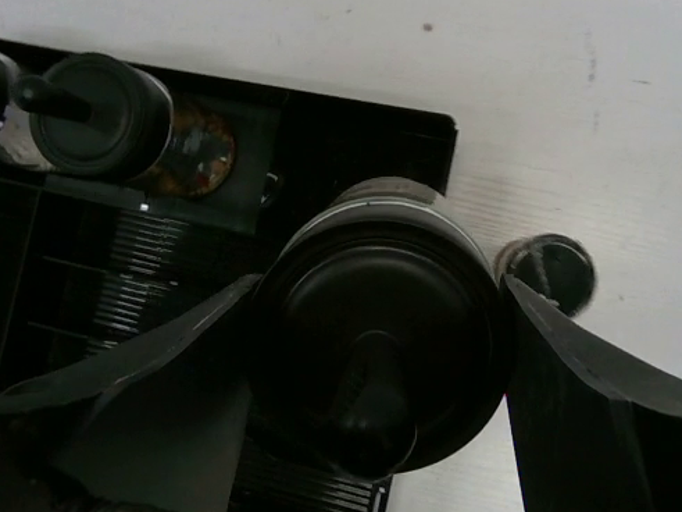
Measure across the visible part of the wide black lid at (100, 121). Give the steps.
Actual span ≈ 5.8 cm
Opposite edges: (83, 174), (120, 62)
Span in the image = √((120 − 83)² + (174 − 62)²) = 118 px
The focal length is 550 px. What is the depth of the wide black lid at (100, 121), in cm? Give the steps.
Distance = focal length × actual span / span in the image = 550 × 5.8 / 118 = 27.0 cm
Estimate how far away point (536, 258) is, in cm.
24.6
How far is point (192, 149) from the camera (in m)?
0.32
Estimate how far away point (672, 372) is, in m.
0.34
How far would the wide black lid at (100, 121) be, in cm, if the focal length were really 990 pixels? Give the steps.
Distance = focal length × actual span / span in the image = 990 × 5.8 / 118 = 48.7 cm
